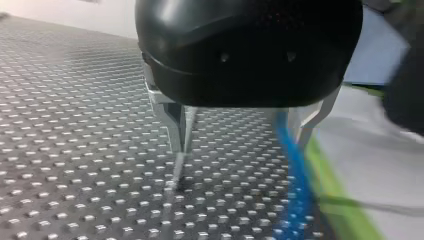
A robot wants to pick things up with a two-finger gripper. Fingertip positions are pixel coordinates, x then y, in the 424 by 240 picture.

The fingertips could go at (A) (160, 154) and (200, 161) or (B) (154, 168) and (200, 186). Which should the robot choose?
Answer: B

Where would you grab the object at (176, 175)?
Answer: [[163, 173], [191, 181]]

